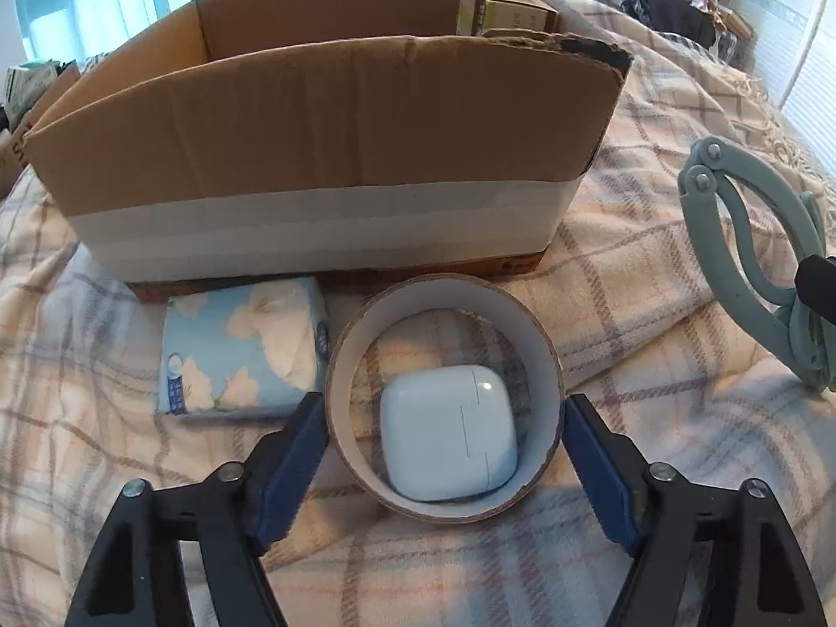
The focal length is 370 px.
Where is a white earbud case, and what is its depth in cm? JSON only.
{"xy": [447, 434], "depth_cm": 12.0}
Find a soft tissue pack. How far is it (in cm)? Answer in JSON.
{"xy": [241, 347], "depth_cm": 12.0}
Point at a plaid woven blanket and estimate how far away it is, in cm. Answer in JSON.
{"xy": [666, 312], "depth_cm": 13.8}
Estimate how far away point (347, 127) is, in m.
0.085
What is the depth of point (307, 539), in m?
0.107
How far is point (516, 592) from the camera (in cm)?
7.9
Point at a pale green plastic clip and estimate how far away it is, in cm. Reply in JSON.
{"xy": [755, 264], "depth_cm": 9.6}
